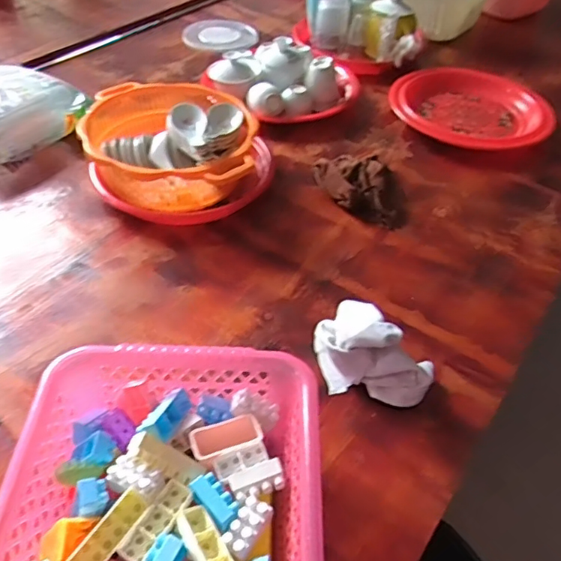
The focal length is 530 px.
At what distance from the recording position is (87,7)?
1088 millimetres

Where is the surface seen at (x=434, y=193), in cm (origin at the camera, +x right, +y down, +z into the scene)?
(21.5, -12.1, 74.3)

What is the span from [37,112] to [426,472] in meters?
0.679

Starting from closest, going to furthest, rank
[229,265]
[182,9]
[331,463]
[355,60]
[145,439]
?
[145,439] < [331,463] < [229,265] < [355,60] < [182,9]

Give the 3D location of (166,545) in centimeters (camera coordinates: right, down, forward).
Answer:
(-7.7, 17.9, 36.0)

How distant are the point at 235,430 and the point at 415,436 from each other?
172 mm

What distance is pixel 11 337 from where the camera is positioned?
54.3 cm

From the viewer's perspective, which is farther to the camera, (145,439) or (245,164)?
(245,164)

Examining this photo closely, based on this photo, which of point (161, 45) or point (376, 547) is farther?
point (161, 45)

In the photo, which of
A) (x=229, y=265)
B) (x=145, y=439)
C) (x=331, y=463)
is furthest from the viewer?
(x=229, y=265)

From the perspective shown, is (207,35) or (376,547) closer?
(376,547)

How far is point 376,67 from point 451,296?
564 mm

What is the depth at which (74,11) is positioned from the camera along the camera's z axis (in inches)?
42.51

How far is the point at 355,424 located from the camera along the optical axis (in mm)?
484

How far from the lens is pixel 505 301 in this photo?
1.952 feet

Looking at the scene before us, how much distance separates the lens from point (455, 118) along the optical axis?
86.1 centimetres

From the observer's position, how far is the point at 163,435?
41.7 cm

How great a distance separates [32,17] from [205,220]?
718 mm

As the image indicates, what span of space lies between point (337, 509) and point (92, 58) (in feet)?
2.917

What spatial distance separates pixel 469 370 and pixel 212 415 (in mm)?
265

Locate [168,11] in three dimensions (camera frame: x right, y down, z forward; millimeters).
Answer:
(-234, -561, 1114)

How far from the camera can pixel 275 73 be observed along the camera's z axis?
0.850m

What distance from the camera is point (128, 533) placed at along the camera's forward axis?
37.2 centimetres
